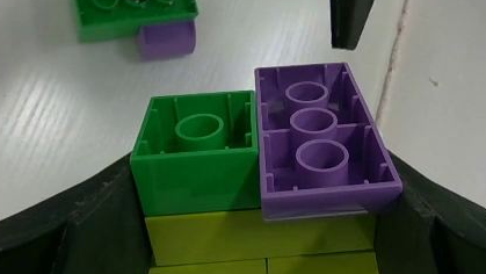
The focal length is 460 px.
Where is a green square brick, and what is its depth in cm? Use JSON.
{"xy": [194, 157], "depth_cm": 11.6}
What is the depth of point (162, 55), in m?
0.270
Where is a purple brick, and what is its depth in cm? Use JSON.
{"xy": [325, 163], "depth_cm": 12.1}
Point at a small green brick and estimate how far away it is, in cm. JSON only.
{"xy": [341, 273], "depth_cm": 13.8}
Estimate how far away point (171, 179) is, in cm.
11.8
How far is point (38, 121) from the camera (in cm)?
24.0
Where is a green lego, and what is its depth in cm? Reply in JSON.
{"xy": [107, 15], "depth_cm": 23.8}
